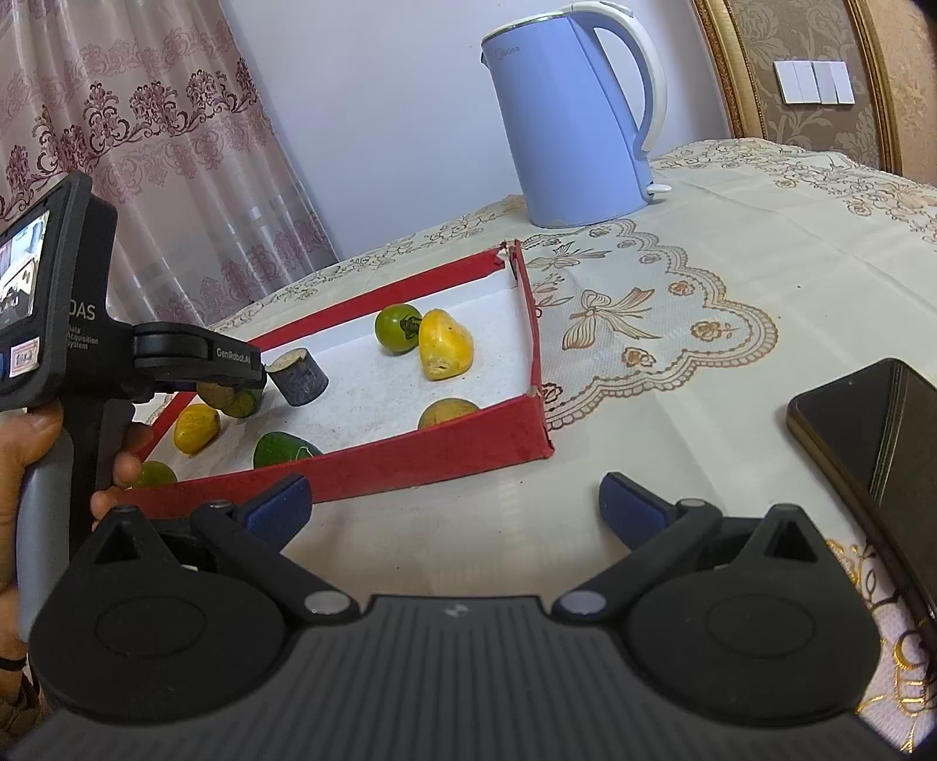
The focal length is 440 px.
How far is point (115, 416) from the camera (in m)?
0.172
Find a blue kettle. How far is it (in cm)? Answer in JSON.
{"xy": [580, 149], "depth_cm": 38.3}
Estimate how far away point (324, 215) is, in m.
1.337
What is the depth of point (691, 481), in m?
0.141
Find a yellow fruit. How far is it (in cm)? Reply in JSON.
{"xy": [447, 350], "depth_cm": 25.0}
